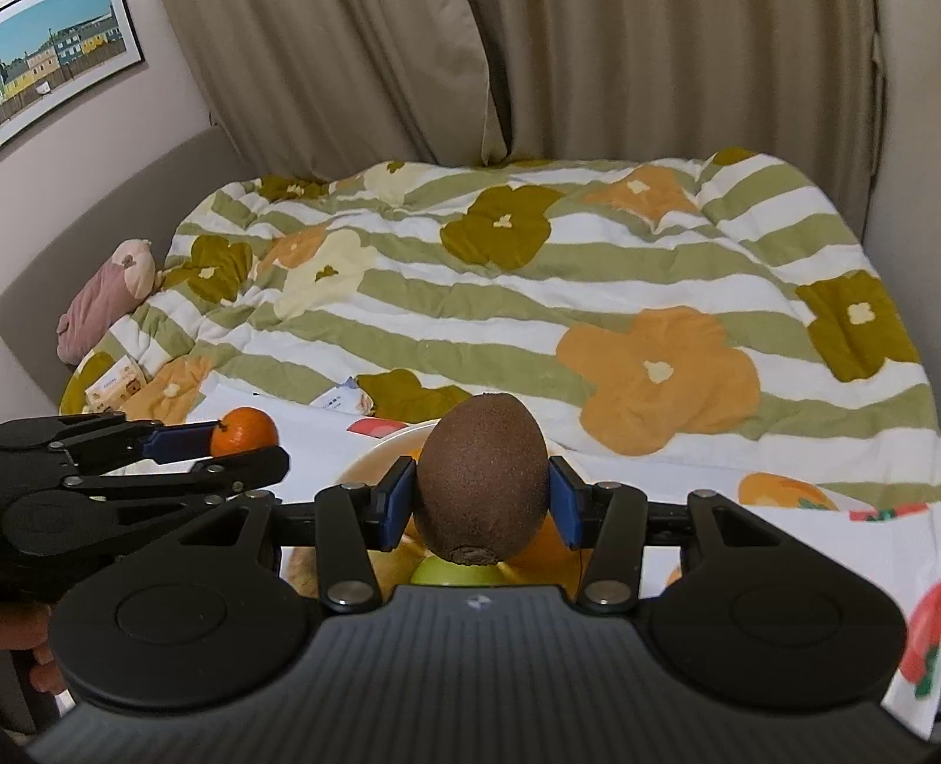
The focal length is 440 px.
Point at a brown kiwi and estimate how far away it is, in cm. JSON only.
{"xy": [481, 465], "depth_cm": 12.4}
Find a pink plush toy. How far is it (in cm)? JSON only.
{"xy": [122, 282], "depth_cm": 83.6}
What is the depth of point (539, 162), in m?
1.081
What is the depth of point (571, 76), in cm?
92.9
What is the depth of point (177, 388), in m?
0.787
